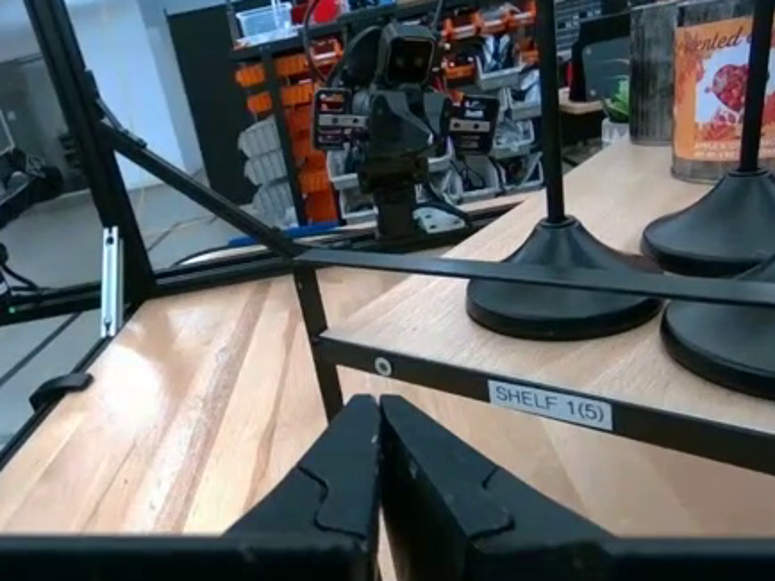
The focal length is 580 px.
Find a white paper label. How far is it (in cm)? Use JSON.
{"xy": [574, 410], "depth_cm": 16.8}
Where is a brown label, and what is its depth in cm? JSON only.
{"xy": [713, 45], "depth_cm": 31.5}
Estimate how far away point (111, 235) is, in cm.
79.0
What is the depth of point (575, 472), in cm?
34.2
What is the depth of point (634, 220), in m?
0.288
